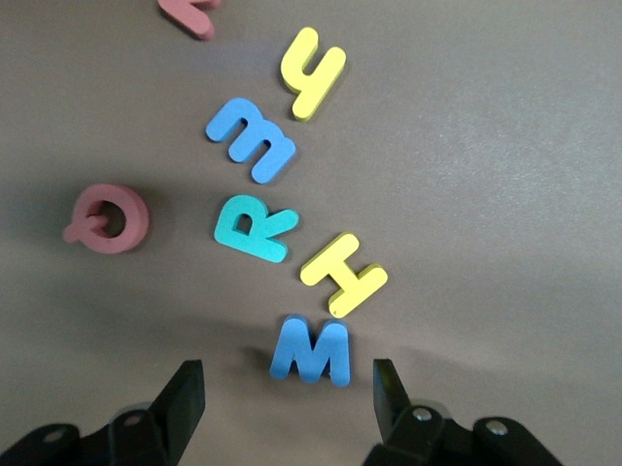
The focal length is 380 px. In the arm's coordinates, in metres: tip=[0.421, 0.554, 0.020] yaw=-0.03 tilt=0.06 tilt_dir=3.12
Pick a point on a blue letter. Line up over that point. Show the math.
Blue letter: at (331, 347)
Going straight down, the gripper lands at: (291, 357)
Gap right in the picture: about 0.019 m
Gap up in the picture: about 0.005 m
Picture right, in the arm's axes = (cos(yaw), sin(yaw)) = (cos(-0.03), sin(-0.03)) = (1.000, -0.030)
Picture up, in the arm's axes = (-sin(yaw), cos(yaw)) = (0.030, 1.000)
Move = gap right * picture right + gap up * picture up = 0.019 * (1.000, -0.030) + 0.005 * (0.030, 1.000) = (0.019, 0.004) m
Goal = tip + move = (0.421, 0.554) + (0.019, 0.004) = (0.440, 0.558) m
Length of the move = sqrt(0.019^2 + 0.004^2) = 0.019 m
Already lined up (within 0.02 m)? 0.019 < 0.02, so yes
